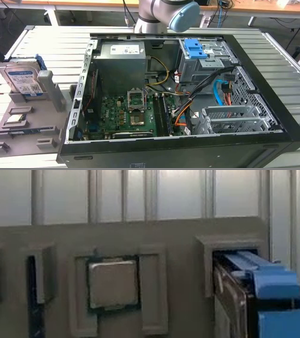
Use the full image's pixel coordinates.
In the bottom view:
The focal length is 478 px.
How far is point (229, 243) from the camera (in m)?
0.308
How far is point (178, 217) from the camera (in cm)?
33.8
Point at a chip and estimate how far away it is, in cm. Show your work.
Pixel: (112, 284)
Edge pixels: (111, 259), (114, 310)
Size in pixels = √((114 - 111)² + (310 - 259)²) = 51 px
Real size ≈ 3.4 cm
Depth = focal length · real size / size in pixels = 478 · 3.4 / 51 = 31.9 cm
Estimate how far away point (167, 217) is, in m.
0.337
